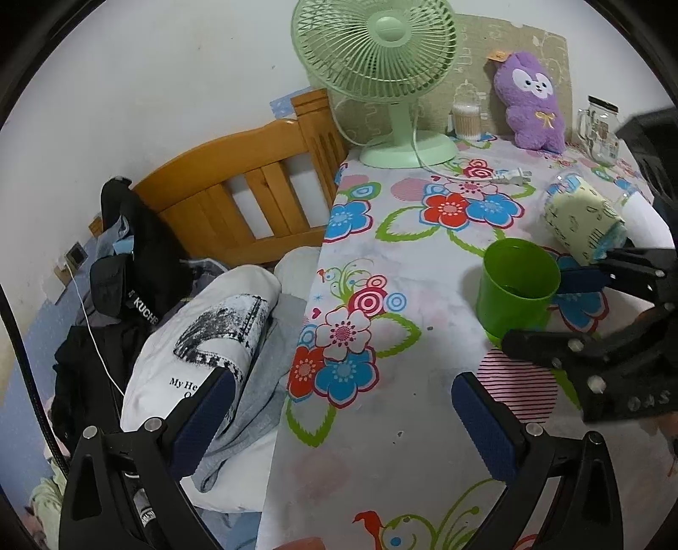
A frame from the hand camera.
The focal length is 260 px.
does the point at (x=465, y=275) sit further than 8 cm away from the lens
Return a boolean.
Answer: true
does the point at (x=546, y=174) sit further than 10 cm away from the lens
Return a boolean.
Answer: true
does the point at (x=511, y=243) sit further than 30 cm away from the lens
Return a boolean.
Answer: false
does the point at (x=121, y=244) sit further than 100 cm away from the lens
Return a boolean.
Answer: false
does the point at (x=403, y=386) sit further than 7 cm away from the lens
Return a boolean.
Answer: true
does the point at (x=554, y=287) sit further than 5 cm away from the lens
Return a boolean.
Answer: true
